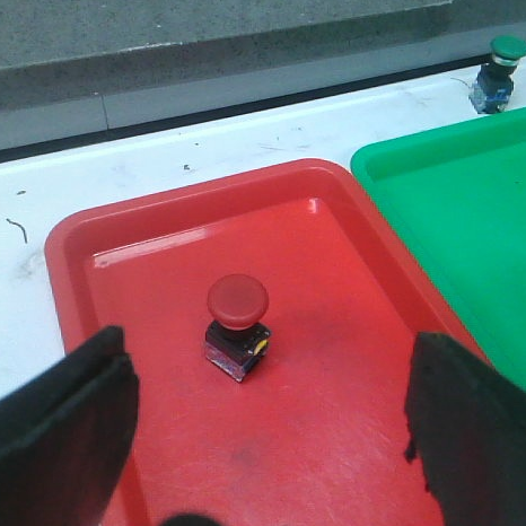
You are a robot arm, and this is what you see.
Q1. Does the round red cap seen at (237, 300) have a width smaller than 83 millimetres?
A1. yes

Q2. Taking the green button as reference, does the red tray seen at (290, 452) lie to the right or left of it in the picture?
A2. left

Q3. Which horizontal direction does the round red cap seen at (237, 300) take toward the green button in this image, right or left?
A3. right

